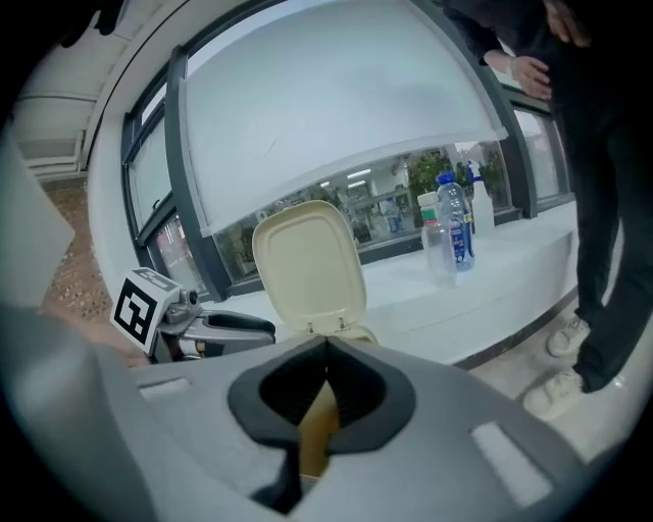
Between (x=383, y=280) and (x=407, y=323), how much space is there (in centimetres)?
14.1

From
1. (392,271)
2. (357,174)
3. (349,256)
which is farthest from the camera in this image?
(357,174)

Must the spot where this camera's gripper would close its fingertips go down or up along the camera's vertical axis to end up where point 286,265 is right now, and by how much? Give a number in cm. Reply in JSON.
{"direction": "up", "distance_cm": 4.1}

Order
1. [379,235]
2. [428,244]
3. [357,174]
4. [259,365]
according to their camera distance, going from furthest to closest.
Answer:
1. [379,235]
2. [357,174]
3. [428,244]
4. [259,365]

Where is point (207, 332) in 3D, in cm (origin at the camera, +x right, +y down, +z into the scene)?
(-12.7, 7.8, 12.8)

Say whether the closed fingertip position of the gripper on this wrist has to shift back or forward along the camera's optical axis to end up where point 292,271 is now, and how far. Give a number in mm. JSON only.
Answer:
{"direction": "forward", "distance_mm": 175}

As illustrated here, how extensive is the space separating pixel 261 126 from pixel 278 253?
67.5cm

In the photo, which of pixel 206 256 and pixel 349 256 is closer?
pixel 349 256

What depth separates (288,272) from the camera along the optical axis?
0.931 ft

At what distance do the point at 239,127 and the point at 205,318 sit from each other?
848 millimetres

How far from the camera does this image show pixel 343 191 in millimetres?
637

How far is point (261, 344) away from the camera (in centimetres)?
16.2

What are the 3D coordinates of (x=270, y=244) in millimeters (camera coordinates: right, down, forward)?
(-108, -28, 277)

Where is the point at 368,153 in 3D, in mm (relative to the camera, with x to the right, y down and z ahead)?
(163, -427, 535)

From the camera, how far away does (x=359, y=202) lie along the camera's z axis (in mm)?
649

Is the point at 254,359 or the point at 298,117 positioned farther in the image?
the point at 298,117

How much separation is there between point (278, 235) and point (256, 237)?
42 millimetres

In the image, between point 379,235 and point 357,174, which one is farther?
point 379,235

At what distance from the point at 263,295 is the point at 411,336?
1.842 ft

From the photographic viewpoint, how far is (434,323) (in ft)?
1.02

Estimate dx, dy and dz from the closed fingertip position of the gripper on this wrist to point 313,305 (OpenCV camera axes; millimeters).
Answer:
(-21, 37, 184)

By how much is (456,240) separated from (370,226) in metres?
0.41

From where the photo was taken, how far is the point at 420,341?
1.020 feet

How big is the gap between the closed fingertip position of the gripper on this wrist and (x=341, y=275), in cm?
16.5

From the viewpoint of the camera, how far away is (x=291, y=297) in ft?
0.96

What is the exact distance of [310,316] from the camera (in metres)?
0.29

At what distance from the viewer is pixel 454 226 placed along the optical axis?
0.29 m
